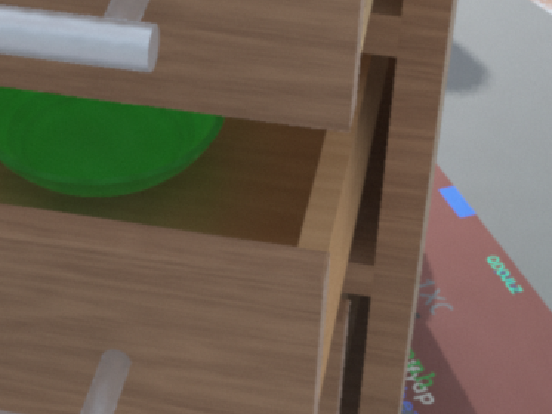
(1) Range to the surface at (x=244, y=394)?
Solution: 14.8 inches.
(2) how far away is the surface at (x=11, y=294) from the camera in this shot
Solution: 14.5 inches.
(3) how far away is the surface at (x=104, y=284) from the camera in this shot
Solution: 14.1 inches.
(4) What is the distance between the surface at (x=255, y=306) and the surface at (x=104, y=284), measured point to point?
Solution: 1.5 inches.
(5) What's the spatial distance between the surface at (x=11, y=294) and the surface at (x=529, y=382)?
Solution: 15.7 inches.
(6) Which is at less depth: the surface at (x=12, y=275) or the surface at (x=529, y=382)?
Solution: The surface at (x=12, y=275).
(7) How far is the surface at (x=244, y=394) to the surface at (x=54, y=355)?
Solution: 2.0 inches.
